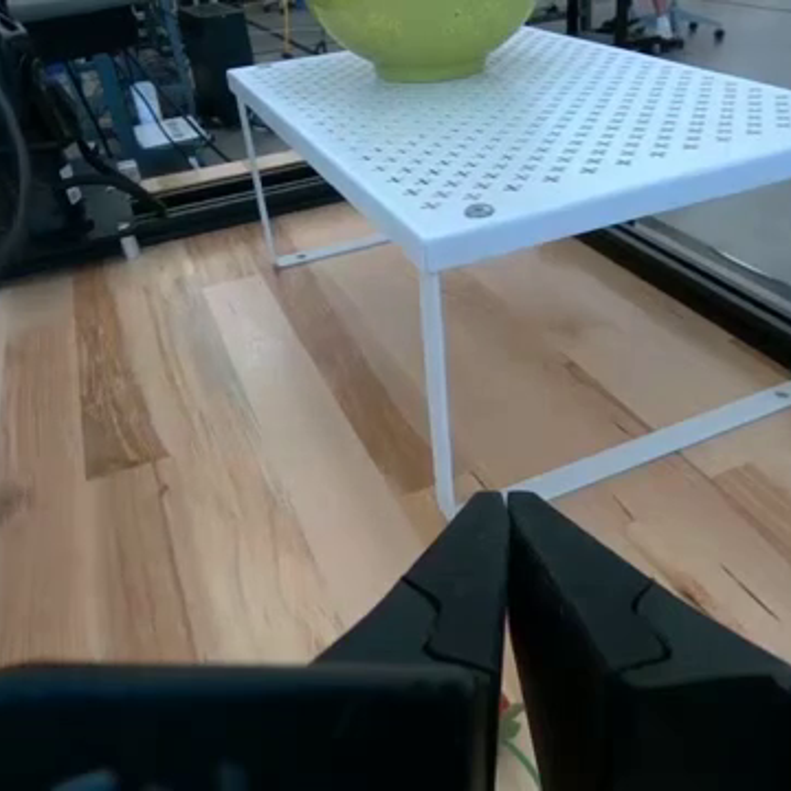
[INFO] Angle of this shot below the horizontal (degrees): 36
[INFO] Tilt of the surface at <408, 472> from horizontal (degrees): 0
